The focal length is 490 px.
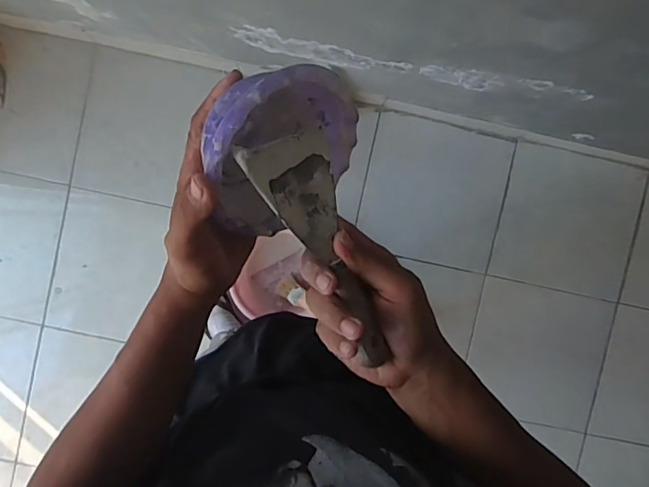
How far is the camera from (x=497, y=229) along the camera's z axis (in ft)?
4.773

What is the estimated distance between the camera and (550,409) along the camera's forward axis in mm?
1524

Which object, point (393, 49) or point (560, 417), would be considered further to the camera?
point (560, 417)

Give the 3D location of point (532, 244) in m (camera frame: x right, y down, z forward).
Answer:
(0.638, 0.003, 1.520)

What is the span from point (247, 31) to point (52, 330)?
102.2 cm

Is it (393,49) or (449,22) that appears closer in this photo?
(449,22)

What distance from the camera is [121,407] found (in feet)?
1.227

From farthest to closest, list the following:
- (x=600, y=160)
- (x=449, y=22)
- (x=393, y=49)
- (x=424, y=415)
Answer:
(x=600, y=160) → (x=393, y=49) → (x=449, y=22) → (x=424, y=415)

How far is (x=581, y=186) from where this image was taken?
1460mm

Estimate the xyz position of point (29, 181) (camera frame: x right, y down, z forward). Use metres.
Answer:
(-0.866, -0.182, 1.453)

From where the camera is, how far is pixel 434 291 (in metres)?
1.473

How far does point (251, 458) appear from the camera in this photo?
36.8cm

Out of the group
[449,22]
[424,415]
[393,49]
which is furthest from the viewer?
[393,49]

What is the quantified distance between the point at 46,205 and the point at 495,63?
1.282 m

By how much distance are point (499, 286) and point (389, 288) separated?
130.6 cm

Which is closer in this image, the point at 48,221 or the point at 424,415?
the point at 424,415

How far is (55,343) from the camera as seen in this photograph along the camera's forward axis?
144.6 centimetres

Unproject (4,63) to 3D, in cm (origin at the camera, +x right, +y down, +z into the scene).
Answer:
(-88.5, -50.0, 137.1)

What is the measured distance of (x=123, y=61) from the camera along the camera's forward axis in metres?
1.399

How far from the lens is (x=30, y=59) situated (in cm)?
137.4

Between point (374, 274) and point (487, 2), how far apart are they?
22.34 inches

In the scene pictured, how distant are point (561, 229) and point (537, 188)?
15.0 cm

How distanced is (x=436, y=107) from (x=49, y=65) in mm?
1080
